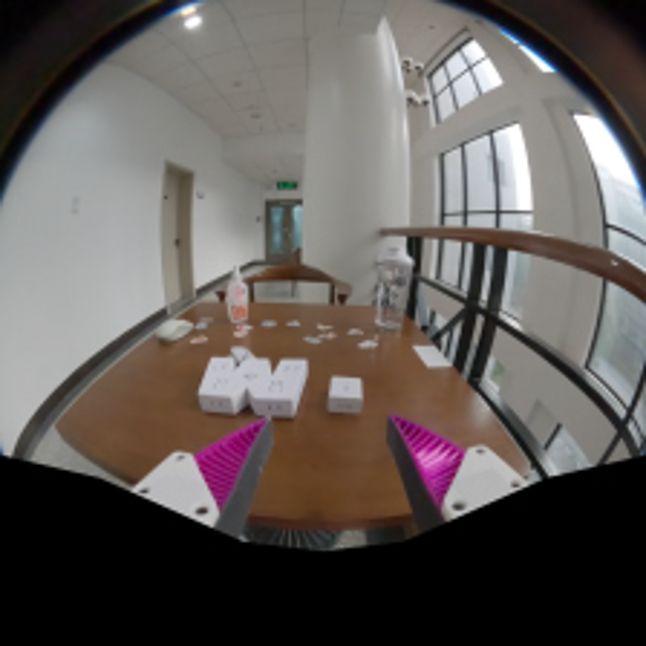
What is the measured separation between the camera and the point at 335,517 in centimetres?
17.5

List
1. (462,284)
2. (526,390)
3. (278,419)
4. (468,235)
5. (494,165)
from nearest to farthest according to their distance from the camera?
(278,419) < (468,235) < (526,390) < (494,165) < (462,284)

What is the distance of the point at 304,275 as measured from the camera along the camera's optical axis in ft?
4.351

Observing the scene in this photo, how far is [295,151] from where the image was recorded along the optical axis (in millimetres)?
4076

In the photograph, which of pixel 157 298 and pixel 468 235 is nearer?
pixel 468 235

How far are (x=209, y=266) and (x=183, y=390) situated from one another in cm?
438.7

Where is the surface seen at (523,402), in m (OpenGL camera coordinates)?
(2.675, -1.072, -2.419)

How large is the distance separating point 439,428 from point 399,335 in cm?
32.1

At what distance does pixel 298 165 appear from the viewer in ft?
16.497

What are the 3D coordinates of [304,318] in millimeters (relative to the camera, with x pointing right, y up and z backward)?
(-53, 10, -689)

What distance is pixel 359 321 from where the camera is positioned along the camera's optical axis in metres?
0.680

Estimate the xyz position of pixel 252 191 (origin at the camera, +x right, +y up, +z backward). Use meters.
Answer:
(-2.005, 3.676, -6.241)

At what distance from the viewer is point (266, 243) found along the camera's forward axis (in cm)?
702.6

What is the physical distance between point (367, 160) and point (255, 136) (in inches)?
155.82

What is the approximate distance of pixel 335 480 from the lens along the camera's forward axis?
0.219 meters

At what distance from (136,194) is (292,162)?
3.868 metres

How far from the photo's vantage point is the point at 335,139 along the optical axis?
1.391m

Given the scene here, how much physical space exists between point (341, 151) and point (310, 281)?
0.948m

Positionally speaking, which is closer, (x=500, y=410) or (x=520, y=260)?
(x=500, y=410)

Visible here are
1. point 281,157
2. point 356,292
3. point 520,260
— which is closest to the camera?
point 356,292

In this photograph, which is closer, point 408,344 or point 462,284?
point 408,344

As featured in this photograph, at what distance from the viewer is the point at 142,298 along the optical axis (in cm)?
231.1

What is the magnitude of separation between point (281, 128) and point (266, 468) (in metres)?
5.184
